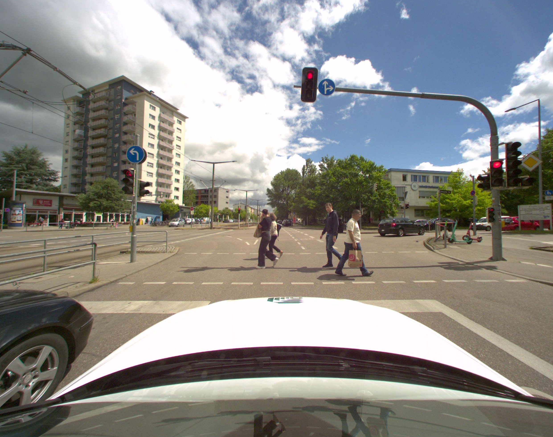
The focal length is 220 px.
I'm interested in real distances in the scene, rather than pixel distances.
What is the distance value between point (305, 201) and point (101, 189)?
125 feet

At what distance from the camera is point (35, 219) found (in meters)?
40.8

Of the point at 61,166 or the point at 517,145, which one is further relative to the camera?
the point at 61,166

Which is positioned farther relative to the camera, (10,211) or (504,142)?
(10,211)

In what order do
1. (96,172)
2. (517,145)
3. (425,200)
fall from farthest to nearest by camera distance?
(96,172), (425,200), (517,145)

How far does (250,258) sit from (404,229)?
13178 mm

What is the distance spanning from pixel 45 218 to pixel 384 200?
6026 cm

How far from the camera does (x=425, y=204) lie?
39.4 metres

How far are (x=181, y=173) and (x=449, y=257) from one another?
252 feet

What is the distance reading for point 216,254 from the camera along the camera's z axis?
8.90 metres

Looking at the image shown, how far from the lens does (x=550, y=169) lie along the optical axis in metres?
16.0

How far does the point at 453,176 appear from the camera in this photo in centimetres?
3751

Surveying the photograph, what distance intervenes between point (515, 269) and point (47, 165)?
8637 cm

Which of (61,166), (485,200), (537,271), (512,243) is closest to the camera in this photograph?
(537,271)

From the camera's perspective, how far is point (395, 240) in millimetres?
13092

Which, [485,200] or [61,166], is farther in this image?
[61,166]

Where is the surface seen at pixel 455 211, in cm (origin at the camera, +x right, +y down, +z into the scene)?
(3034, -116, 3582)

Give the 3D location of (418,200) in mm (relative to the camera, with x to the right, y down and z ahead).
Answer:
(26302, -3310, 39312)

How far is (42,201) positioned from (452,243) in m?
60.7

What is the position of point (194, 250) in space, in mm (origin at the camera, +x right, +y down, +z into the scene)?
(-3786, 1454, 10204)

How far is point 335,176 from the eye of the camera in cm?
3920

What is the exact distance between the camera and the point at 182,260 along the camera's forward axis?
7781 millimetres

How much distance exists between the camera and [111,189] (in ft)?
136
